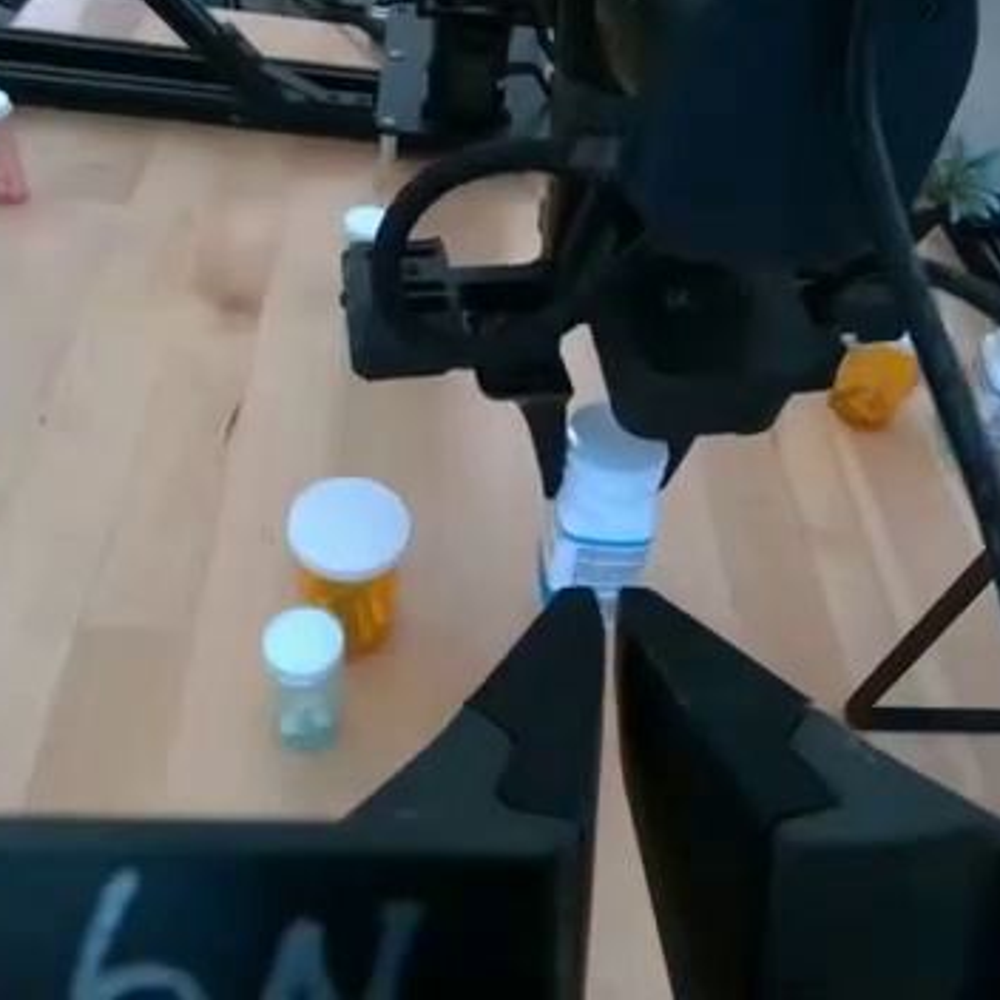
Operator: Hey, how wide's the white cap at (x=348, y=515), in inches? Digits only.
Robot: 1.8
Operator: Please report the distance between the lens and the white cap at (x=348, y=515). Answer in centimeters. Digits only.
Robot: 34.5
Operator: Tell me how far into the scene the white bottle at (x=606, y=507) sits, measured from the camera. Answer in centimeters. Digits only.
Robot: 33.0
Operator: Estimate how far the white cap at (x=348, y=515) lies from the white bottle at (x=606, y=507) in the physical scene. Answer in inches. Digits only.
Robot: 3.8
